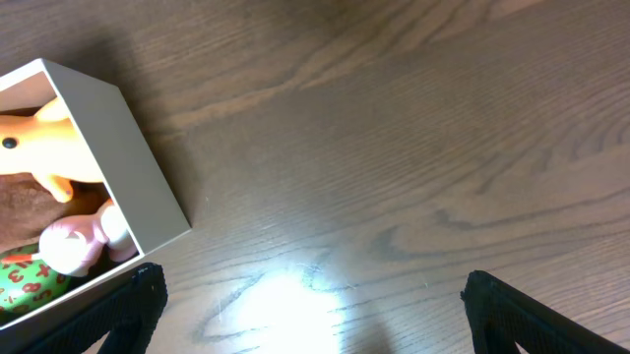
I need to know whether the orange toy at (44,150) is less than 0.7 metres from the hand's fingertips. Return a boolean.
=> true
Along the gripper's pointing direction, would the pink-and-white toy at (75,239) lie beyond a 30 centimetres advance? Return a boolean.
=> false
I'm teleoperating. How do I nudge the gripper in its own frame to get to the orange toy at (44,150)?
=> left by 0.250 metres, down by 0.030 metres, forward by 0.203 metres
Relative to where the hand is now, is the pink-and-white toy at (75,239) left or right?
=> left
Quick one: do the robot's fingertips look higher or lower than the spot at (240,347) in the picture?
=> higher
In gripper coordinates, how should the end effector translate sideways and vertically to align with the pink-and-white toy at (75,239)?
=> left by 0.218 metres, down by 0.103 metres
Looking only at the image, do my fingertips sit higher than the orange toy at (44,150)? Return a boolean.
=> false
